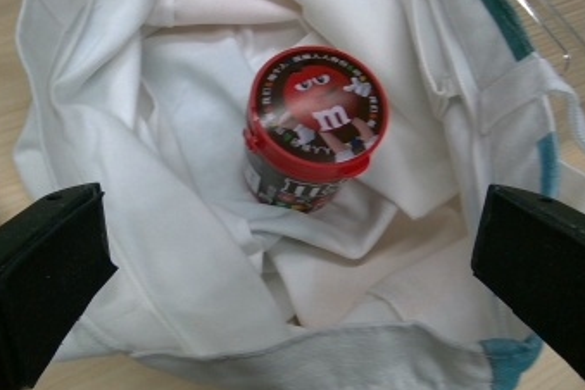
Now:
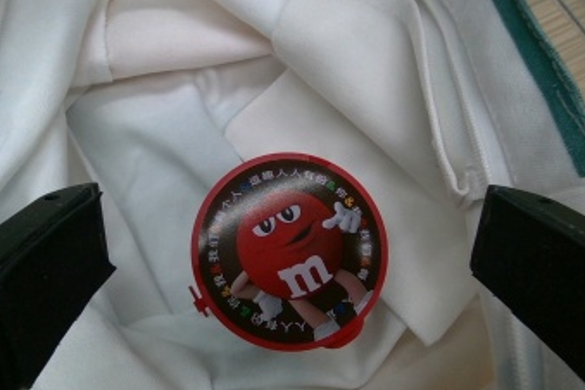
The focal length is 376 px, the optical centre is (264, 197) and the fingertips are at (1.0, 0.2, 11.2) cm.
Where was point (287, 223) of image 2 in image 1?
[320, 84]
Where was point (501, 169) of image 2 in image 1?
[467, 73]
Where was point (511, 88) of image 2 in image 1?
[474, 20]
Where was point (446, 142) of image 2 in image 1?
[429, 63]
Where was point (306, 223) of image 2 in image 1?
[332, 86]
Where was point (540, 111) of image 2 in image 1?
[492, 29]
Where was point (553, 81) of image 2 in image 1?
[500, 10]
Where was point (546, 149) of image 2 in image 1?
[496, 51]
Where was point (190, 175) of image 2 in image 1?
[227, 102]
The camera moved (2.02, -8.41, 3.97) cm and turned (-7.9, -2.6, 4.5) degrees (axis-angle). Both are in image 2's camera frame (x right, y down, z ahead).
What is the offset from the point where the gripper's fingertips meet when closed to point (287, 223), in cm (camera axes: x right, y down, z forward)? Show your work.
In image 1: (320, 84)
Lens distortion: small
With the camera's turn undone = (320, 84) rotated by (7.9, 2.6, -4.5) degrees = (329, 18)
Shift in y = 18 - 223 = -205 px
Pixels from centre = 18 - 197 = -179 px
Depth = (focal length * move down - pixels from centre * move ahead) / shift = (376 * (-8.41) - (-179) * 3.97) / (-205) = (-3162.16 - (-710.63)) / (-205) = -2451.53 / (-205) = 12.0 cm
Right of the camera = (x - centre x) * depth / focal length = (287 - 264) * 12.0 / 376 = 0.7 cm
Down from the camera = (y - centre y) * depth / focal length = (223 - 197) * 12.0 / 376 = 0.8 cm
Offset = (right, down, depth) - fingertips = (0.7, 0.8, 12.0) - (1.0, 0.2, 11.2) = (-0.3, 0.6, 0.8) cm
Is that point where the fingertips would close? maybe
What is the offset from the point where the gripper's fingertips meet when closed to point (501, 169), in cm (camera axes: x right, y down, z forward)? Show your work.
In image 1: (467, 73)
Lens distortion: small
With the camera's turn undone = (467, 73) rotated by (7.9, 2.6, -4.5) degrees = (490, -10)
Shift in y = -10 - 169 = -179 px
Pixels from centre = -10 - 197 = -207 px
Depth = (focal length * move down - pixels from centre * move ahead) / shift = (376 * (-8.41) - (-207) * 3.97) / (-179) = (-3162.16 - (-821.79)) / (-179) = -2340.37 / (-179) = 13.1 cm
Right of the camera = (x - centre x) * depth / focal length = (501 - 264) * 13.1 / 376 = 8.3 cm
Down from the camera = (y - centre y) * depth / focal length = (169 - 197) * 13.1 / 376 = -1.0 cm
Offset = (right, down, depth) - fingertips = (8.3, -1.0, 13.1) - (1.0, 0.2, 11.2) = (7.3, -1.2, 1.9) cm
Is that point where the fingertips would close? no
